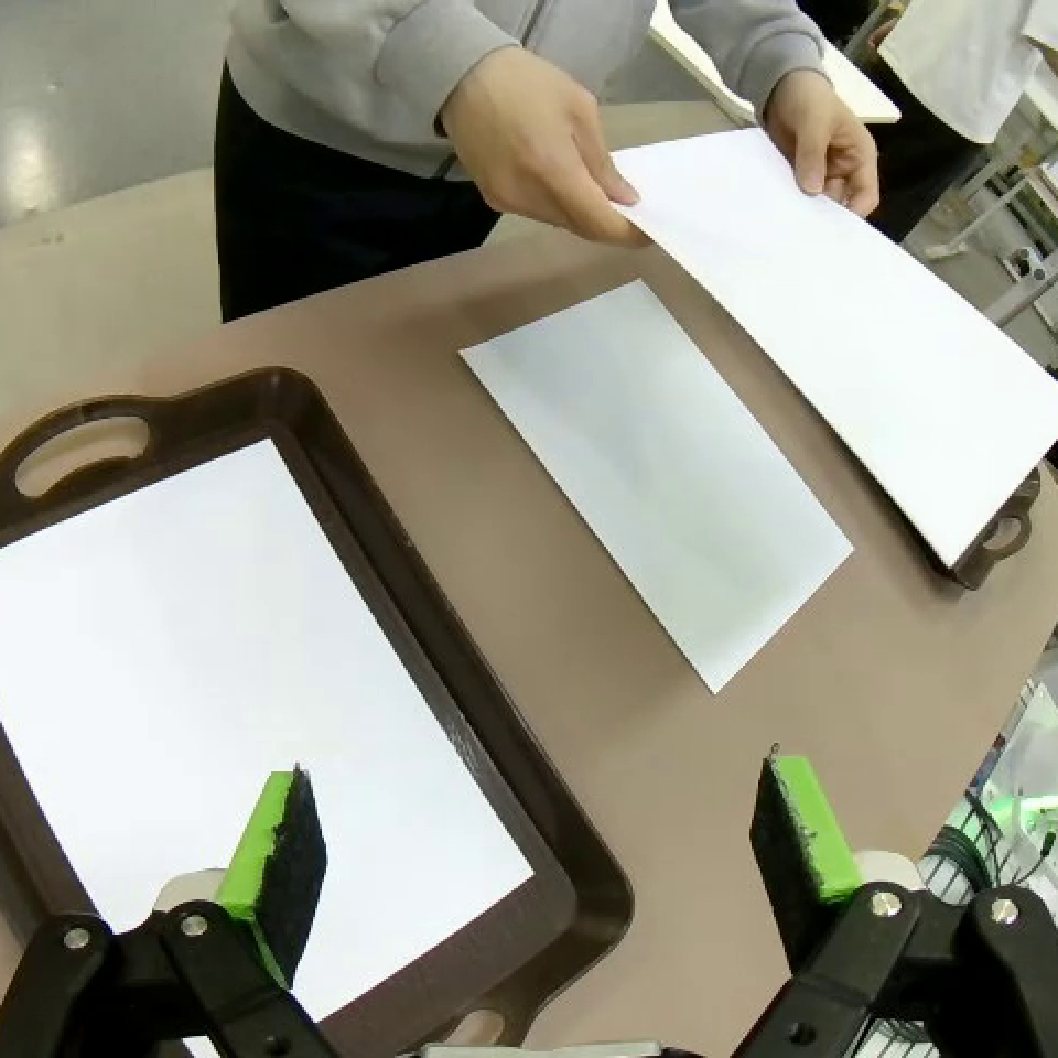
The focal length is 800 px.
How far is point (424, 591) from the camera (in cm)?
44.2
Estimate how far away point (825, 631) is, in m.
0.580
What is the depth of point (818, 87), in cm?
47.2
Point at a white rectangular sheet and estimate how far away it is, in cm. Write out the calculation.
Pixel: (677, 479)
Endpoints: (554, 315), (783, 620)
Size in the image = sqrt((783 - 554)**2 + (620 - 315)**2) = 381 px
Physical size ~ 29.1 cm
Distance from the camera = focal length * physical size / size in the image = 800 * 29.1 / 381 = 61.1 cm
